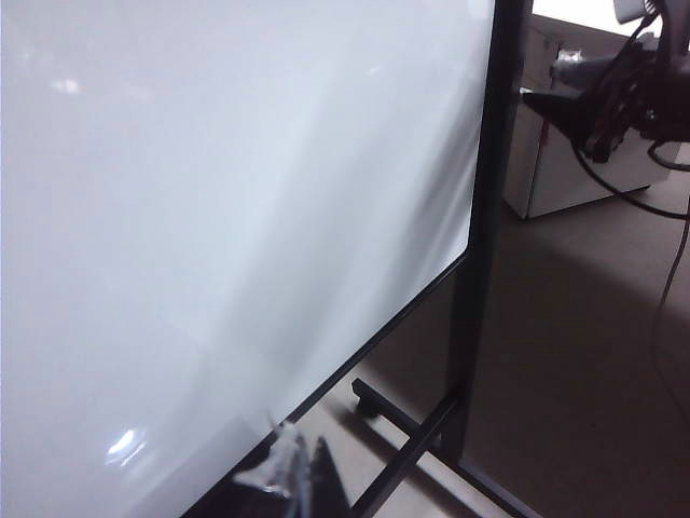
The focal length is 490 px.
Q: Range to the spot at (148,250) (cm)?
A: 26.0
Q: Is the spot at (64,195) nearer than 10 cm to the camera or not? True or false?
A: False.
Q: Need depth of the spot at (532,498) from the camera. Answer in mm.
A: 1010
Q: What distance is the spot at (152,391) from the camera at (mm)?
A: 305
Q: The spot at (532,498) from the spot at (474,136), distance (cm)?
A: 84.4
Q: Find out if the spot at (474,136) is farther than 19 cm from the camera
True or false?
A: True.
